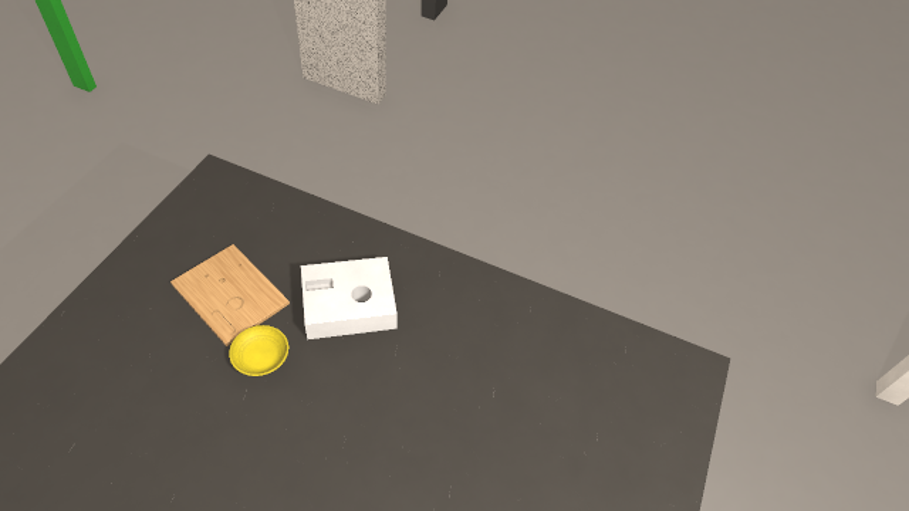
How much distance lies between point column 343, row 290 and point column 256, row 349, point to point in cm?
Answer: 16.1
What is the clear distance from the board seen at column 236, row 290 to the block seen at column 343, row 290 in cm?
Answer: 2.4
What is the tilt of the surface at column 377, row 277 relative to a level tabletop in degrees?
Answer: 0
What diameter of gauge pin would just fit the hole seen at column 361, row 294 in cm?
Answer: 3.2
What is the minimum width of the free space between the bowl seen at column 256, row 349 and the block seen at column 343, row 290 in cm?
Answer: 3.0
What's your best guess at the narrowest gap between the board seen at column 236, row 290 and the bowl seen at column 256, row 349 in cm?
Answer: 1.0
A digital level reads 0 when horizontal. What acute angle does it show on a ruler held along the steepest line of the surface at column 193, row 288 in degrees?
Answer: 0
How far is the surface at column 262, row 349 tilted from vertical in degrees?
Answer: 90
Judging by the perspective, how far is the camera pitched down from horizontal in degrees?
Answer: 52
